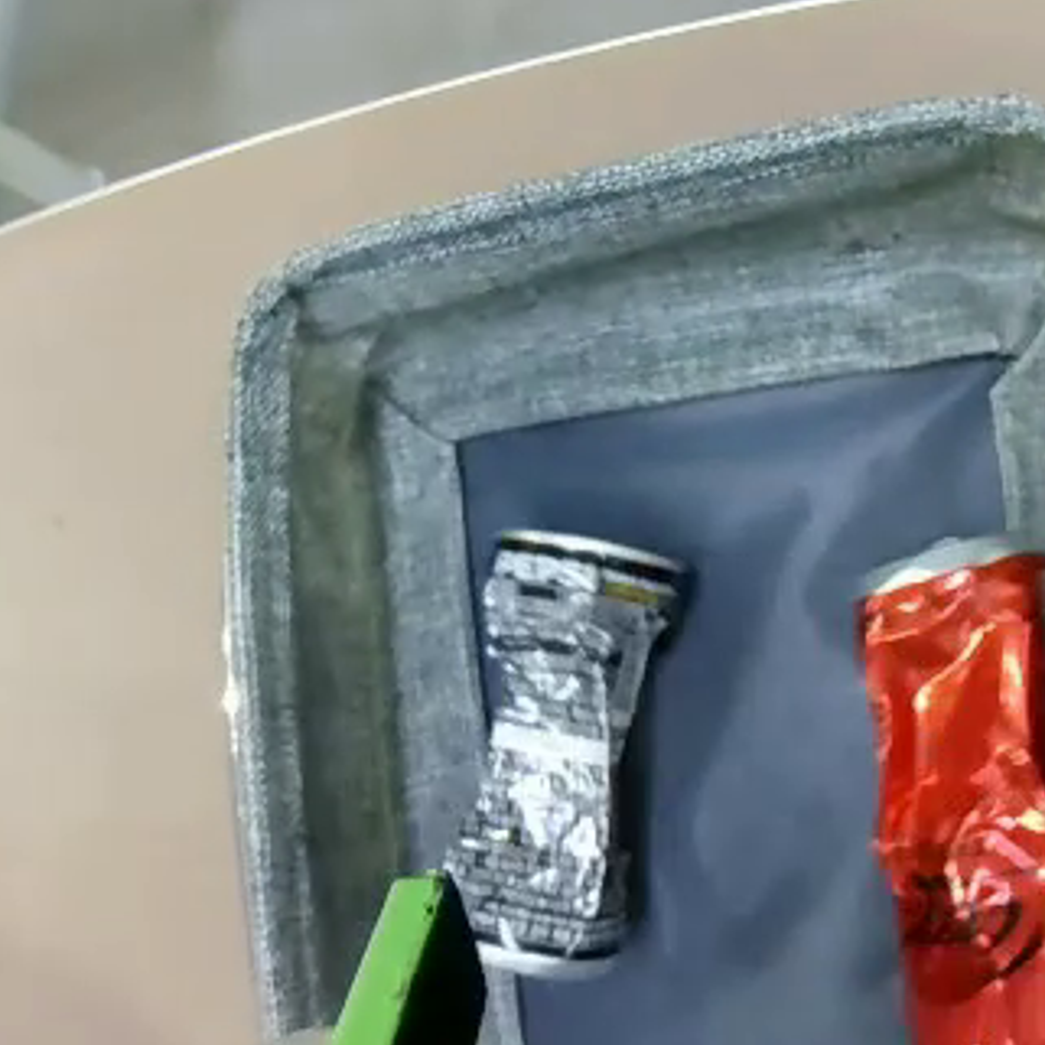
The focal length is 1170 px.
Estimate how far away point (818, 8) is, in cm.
33.9
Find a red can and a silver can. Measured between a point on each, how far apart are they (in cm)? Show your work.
Red can: pixel (988, 815), depth ≈ 23.4 cm
Silver can: pixel (564, 750), depth ≈ 28.7 cm
Gap in the image plane ≈ 9.1 cm
Depth gap = 28.7 - 23.4 = 5.3 cm
Distance = √(gap in the image plane² + depth gap²) = √(9.1² + 5.3²) = 10.5 cm
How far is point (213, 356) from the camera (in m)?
0.40
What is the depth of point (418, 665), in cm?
33.7
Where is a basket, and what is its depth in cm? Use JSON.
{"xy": [297, 704], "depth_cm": 30.1}
